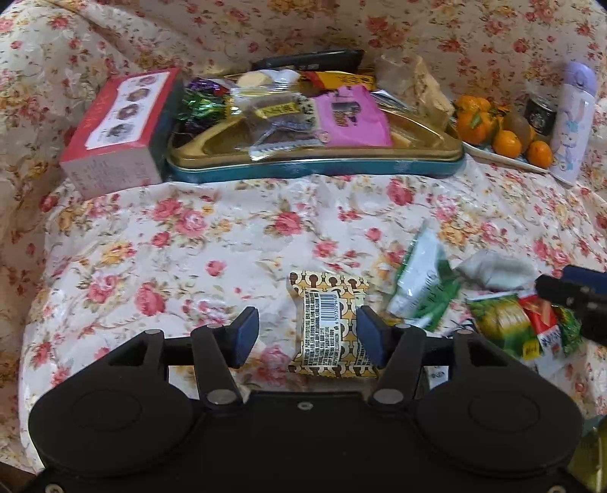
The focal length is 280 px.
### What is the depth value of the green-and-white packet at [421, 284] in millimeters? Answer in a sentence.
From where the picture was taken, the green-and-white packet at [421, 284] is about 160 millimetres away.

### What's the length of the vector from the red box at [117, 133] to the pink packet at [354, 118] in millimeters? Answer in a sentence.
The pink packet at [354, 118] lies at a distance from the red box at [117, 133] of about 214 millimetres.

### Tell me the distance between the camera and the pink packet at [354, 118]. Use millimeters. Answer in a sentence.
The distance between the lens and the pink packet at [354, 118] is 240 millimetres.

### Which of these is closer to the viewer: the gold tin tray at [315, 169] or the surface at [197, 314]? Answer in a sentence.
Of the gold tin tray at [315, 169] and the surface at [197, 314], the camera is closer to the surface at [197, 314].

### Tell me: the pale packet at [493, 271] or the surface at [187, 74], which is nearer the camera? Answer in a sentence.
Looking at the pale packet at [493, 271] and the surface at [187, 74], what sits nearer the lens is the pale packet at [493, 271].

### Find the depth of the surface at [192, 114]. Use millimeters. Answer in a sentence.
The distance from the camera to the surface at [192, 114] is 228 millimetres.

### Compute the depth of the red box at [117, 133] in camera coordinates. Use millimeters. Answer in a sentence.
Along the camera's viewing axis, the red box at [117, 133] is 190 millimetres out.

